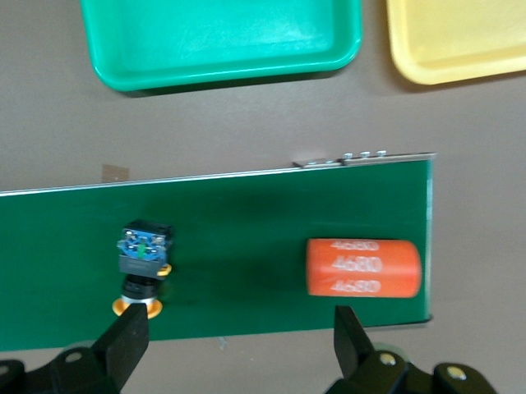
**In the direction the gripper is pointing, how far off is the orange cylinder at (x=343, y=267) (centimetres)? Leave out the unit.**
9.5

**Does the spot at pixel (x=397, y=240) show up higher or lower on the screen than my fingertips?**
Higher

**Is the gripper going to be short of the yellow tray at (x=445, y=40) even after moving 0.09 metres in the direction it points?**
Yes

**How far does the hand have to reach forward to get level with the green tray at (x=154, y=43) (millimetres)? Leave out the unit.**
175

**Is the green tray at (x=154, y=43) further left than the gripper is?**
Yes

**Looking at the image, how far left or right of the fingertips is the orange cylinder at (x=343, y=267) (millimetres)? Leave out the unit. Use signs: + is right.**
+76

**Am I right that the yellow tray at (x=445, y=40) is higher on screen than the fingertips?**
Yes

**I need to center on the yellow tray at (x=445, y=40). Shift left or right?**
right

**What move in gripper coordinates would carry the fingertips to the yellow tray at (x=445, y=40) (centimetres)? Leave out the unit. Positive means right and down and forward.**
+18.9, -19.7, +16.7

